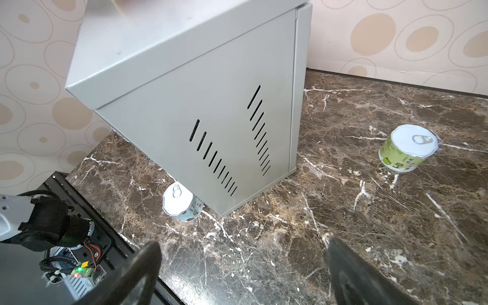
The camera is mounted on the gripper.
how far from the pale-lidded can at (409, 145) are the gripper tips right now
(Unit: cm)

41.7

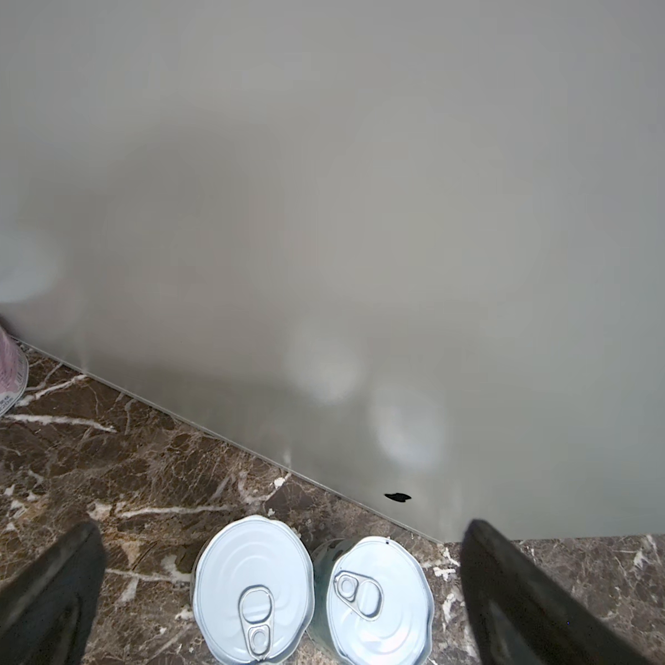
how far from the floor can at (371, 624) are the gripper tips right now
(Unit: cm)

19.0

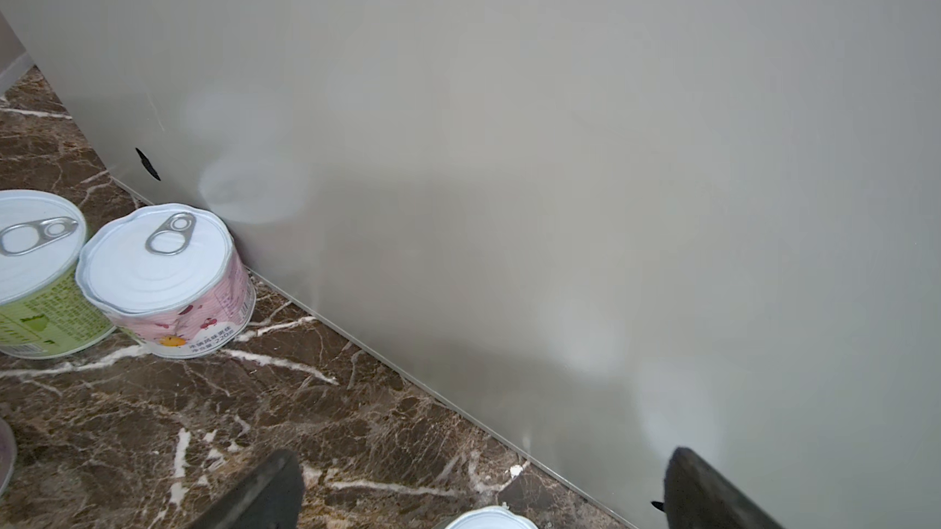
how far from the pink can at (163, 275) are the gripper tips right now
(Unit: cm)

22.6

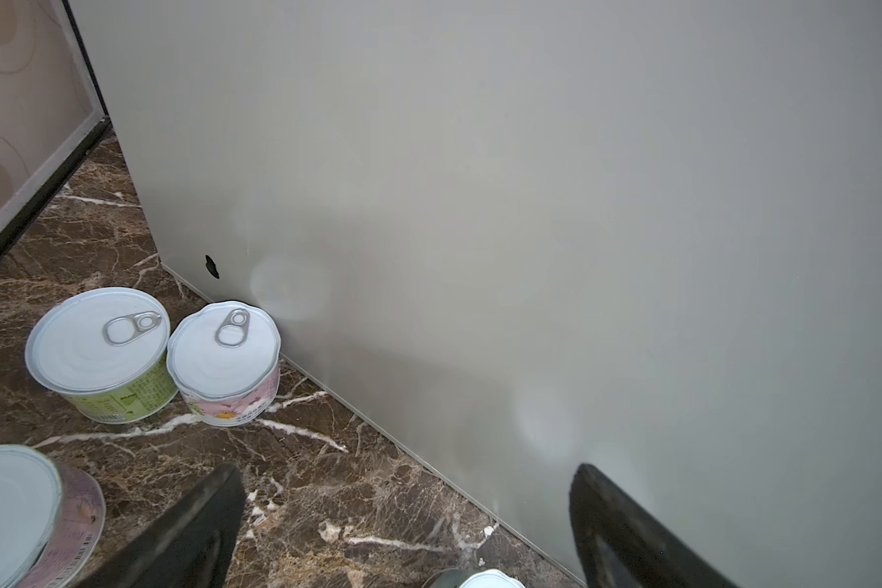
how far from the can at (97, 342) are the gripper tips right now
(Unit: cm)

24.4

